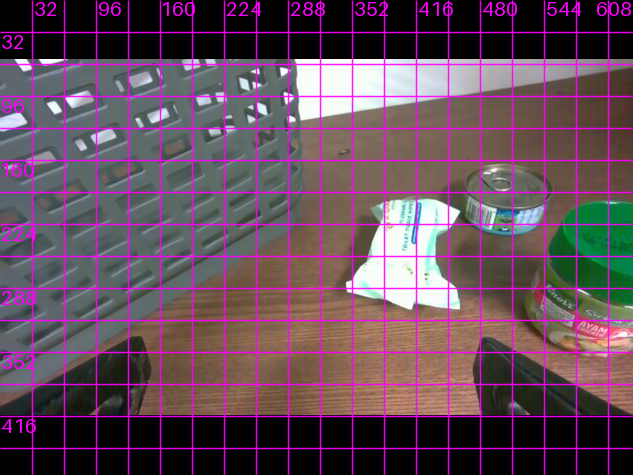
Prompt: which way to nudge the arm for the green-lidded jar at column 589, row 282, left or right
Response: Right

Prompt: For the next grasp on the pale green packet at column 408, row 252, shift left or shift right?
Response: Right

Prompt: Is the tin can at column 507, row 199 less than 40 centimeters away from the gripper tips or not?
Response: Yes

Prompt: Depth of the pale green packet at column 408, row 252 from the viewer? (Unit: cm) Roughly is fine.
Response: Approx. 26 centimeters

